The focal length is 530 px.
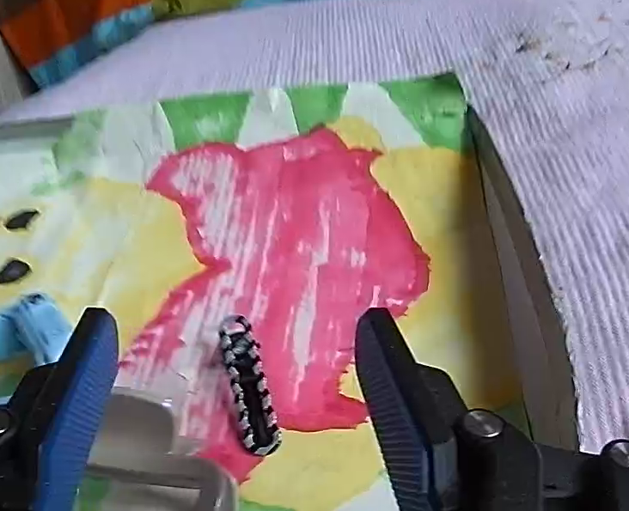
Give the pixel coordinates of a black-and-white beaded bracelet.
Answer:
(250, 395)

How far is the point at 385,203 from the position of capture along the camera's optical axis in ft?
0.85

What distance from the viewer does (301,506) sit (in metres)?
0.16

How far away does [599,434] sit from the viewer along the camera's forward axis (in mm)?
154

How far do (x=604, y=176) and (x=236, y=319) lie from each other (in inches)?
7.69

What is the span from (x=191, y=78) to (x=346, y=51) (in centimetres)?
12.7

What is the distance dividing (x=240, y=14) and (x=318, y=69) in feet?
0.54

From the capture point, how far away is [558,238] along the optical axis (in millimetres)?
225

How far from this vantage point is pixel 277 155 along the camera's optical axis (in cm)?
28.5

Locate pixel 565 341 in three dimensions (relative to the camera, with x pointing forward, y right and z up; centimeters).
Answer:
(15.9, 8.3, -3.0)

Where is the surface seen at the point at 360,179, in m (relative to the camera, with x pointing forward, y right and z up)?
(0.270, 0.024, 0.039)

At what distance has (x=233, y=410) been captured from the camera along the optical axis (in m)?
0.19

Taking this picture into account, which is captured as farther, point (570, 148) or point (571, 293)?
point (570, 148)

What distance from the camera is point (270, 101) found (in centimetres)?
29.3

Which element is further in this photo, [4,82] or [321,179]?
[4,82]

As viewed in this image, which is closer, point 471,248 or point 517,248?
point 517,248

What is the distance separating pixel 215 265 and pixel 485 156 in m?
0.14

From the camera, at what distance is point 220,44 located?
1.423 ft
